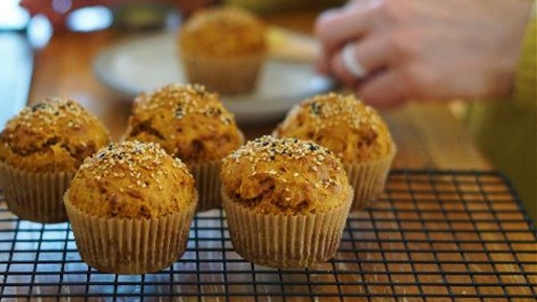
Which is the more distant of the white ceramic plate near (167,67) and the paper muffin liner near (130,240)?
white ceramic plate
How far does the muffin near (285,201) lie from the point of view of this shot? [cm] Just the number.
76.8
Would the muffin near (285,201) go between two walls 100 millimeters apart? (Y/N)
Y.
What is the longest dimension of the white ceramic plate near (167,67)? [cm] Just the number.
18.2
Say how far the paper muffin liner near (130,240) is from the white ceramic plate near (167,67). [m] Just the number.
0.356
